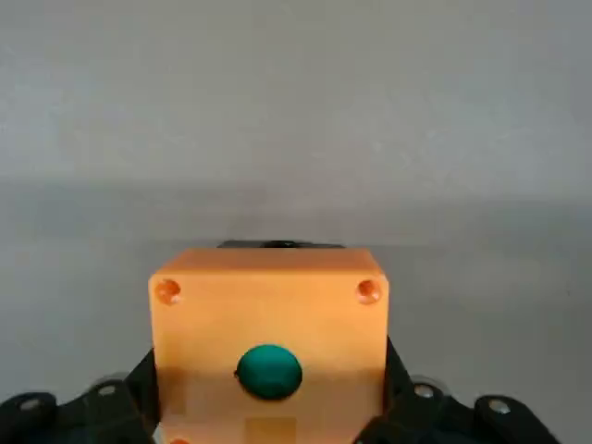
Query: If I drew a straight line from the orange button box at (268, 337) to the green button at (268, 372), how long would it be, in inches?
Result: 0.5in.
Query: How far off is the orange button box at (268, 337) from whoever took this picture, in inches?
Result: 4.6in.
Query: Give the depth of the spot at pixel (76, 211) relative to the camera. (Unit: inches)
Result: 7.6in.
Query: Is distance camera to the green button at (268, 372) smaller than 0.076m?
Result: No.
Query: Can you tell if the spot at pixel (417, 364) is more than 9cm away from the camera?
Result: Yes.
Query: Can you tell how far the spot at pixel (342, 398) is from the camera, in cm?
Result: 11.9cm.
